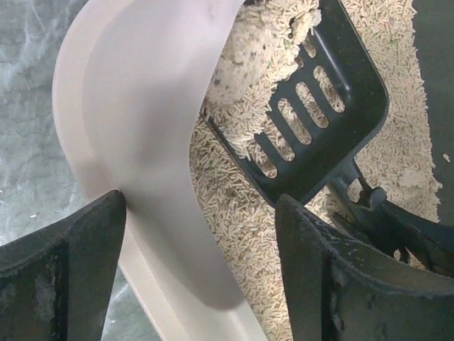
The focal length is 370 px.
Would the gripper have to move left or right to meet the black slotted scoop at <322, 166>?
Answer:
right
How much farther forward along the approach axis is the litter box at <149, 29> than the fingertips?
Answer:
0.6 inches
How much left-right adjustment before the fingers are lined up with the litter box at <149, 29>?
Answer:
0.5 inches left
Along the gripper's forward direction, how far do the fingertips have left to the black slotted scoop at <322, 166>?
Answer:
2.1 inches
